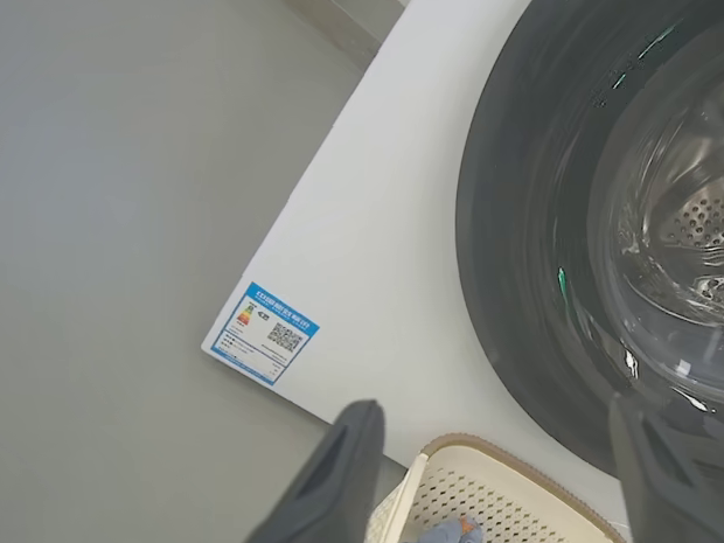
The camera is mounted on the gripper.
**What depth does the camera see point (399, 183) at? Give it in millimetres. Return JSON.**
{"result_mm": 418}

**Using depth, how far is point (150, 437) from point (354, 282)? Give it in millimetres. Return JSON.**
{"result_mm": 220}

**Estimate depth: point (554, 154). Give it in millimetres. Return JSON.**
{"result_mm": 352}

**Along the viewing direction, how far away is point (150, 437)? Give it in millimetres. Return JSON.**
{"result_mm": 530}

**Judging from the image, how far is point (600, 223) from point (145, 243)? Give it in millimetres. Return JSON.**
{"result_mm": 466}

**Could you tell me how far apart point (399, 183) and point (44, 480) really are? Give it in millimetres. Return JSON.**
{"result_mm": 340}

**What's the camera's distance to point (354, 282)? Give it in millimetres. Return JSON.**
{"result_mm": 479}

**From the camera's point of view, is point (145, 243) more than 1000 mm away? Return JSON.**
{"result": false}

